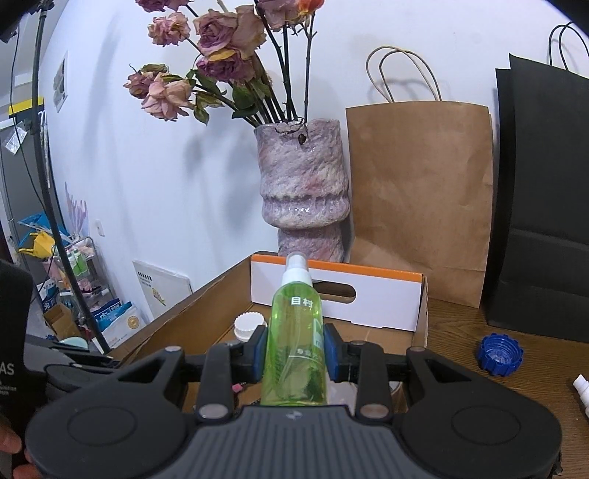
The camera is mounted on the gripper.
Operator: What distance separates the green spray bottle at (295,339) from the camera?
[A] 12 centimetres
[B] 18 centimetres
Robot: [A]
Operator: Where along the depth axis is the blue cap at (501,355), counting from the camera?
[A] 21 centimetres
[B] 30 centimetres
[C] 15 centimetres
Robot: [A]
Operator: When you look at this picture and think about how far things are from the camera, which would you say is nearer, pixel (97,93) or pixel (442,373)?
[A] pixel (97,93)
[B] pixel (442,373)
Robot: [B]
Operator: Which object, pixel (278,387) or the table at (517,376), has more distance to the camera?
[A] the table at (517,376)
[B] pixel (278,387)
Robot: [A]
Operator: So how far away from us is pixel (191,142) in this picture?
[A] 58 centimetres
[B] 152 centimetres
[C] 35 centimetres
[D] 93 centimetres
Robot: [A]
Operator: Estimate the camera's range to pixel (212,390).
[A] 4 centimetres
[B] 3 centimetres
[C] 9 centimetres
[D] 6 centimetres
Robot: [D]
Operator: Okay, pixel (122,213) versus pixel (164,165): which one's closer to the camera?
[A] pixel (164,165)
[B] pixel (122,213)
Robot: [A]
